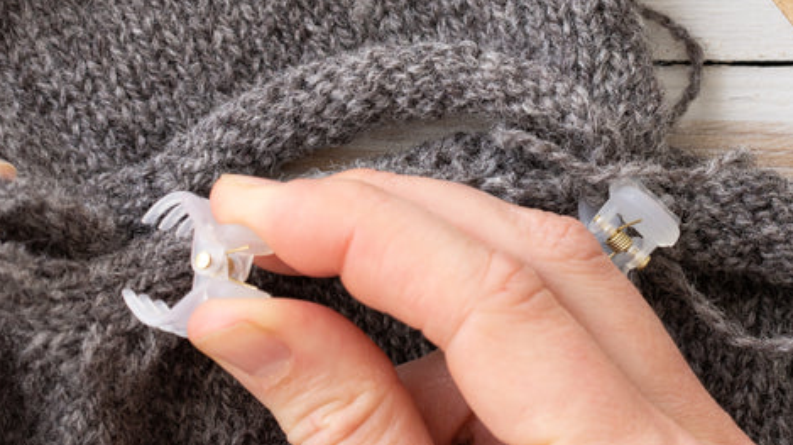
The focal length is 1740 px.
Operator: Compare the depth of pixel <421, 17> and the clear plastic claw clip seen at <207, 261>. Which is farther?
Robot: pixel <421, 17>
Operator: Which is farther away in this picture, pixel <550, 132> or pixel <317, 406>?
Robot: pixel <550, 132>
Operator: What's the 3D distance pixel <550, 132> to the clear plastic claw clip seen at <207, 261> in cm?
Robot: 7.8
